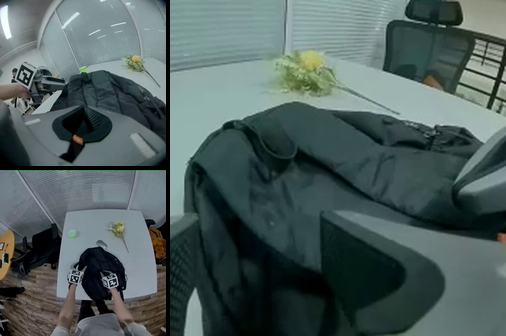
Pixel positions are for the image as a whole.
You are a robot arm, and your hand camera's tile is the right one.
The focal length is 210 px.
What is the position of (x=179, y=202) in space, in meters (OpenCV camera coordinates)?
(-0.167, 0.048, 0.198)

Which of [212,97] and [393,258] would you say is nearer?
[393,258]

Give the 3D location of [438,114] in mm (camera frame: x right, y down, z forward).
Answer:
(249, -117, 536)

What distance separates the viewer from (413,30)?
1.180 metres

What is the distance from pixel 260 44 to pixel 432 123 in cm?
67.5

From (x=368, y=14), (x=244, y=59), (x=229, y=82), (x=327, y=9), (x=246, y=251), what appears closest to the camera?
(x=246, y=251)

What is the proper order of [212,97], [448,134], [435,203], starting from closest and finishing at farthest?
[435,203] → [448,134] → [212,97]

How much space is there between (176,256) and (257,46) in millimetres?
864

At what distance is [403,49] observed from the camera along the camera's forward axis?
1224 mm

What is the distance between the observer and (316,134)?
0.793ft

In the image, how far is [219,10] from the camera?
52.0 centimetres

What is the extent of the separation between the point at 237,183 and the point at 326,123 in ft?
0.481

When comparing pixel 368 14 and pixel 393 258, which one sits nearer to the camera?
pixel 393 258

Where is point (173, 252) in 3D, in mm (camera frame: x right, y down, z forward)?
(-54, 34, 62)

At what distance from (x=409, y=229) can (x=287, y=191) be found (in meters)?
0.150

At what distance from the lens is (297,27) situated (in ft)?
2.641

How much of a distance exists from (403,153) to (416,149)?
3.7cm

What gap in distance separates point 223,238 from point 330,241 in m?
0.073

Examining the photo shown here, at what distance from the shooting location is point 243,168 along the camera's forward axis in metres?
0.150

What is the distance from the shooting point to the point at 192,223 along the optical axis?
0.076 metres

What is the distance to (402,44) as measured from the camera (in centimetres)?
121.9

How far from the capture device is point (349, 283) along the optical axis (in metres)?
0.085

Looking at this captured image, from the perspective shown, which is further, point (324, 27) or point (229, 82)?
point (324, 27)
